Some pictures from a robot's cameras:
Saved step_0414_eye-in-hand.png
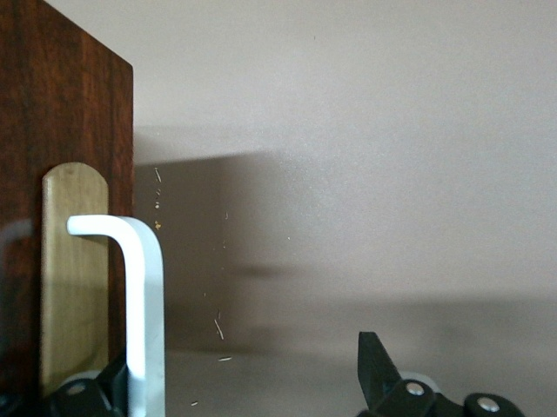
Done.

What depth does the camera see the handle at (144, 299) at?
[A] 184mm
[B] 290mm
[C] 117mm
C
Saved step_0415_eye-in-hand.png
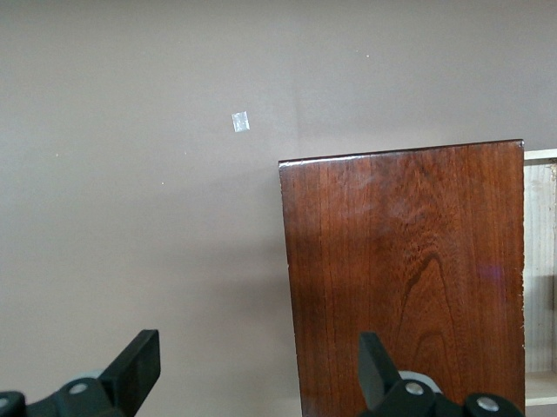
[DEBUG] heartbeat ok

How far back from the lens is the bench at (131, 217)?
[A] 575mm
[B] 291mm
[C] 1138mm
A
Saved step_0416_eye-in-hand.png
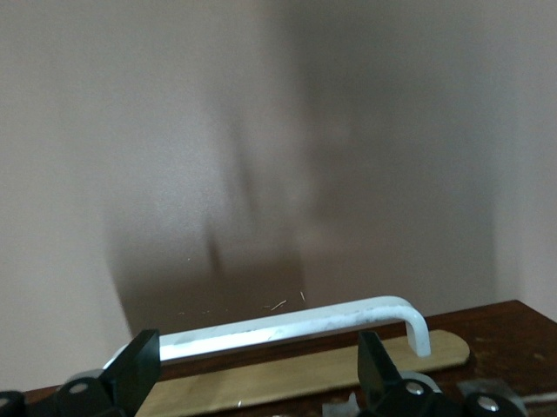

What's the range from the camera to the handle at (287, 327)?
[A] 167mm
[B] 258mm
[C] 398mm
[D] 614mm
A
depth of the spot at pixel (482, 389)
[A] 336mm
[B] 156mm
B
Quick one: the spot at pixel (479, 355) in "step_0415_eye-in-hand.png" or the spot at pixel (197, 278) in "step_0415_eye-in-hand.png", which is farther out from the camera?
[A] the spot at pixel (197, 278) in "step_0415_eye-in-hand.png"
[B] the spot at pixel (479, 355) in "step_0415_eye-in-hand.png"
A
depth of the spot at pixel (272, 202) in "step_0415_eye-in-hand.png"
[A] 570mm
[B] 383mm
A
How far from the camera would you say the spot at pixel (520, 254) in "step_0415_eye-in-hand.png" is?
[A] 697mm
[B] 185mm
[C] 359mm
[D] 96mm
C
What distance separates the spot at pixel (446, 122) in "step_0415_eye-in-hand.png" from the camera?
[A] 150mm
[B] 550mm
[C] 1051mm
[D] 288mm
B
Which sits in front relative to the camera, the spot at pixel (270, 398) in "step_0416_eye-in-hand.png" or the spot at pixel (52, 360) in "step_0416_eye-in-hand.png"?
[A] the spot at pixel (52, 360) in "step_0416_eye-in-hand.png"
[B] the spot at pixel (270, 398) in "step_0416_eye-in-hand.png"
B
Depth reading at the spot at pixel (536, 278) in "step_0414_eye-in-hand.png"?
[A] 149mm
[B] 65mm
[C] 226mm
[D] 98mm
C
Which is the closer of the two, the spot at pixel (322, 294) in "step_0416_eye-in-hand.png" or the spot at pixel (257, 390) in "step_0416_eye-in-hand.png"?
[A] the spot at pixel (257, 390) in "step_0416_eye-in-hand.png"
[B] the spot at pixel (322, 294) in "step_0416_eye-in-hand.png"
A
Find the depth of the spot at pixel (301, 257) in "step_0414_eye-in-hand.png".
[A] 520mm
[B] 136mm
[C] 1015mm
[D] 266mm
D
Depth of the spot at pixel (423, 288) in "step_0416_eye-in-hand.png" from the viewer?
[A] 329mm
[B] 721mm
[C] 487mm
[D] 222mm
A
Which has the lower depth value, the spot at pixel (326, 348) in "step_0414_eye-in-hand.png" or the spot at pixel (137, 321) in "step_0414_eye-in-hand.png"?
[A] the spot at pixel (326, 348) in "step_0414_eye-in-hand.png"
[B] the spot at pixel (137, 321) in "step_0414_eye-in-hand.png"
B
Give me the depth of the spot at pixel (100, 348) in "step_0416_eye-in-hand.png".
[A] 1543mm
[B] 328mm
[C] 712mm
B
